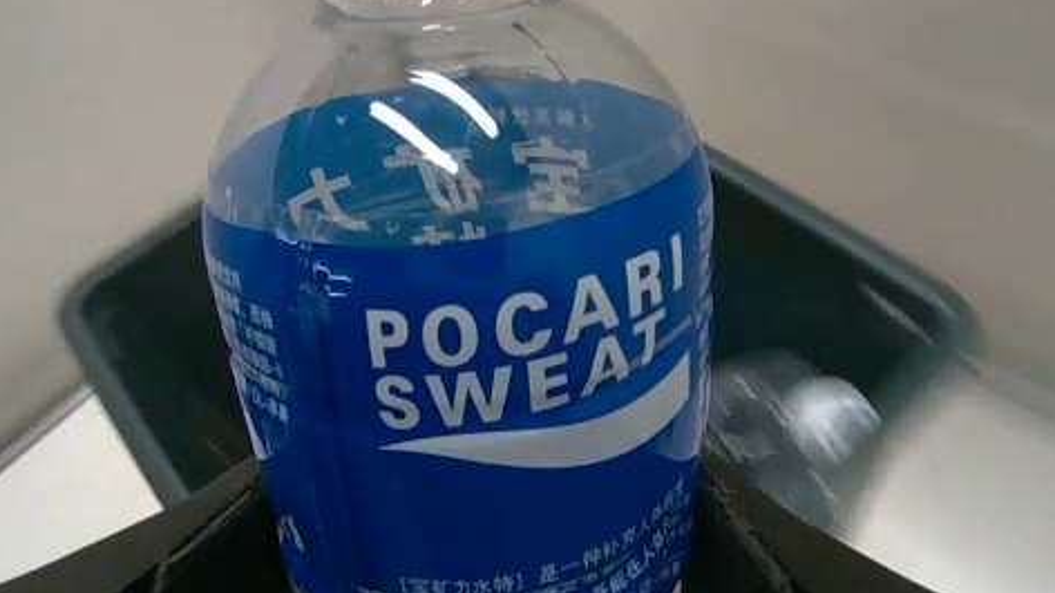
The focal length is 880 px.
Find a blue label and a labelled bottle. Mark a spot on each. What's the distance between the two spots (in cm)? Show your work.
Blue label: pixel (477, 408), depth ≈ 9.1 cm
Labelled bottle: pixel (457, 224), depth ≈ 8.5 cm
Gap in the image plane ≈ 1.8 cm
Depth gap = 9.1 - 8.5 = 0.6 cm
Total distance = √(gap in the image plane² + depth gap²) = √(1.8² + 0.6²) = 1.9 cm
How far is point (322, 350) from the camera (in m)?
0.090
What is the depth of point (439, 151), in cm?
9.0
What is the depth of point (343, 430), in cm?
9.5
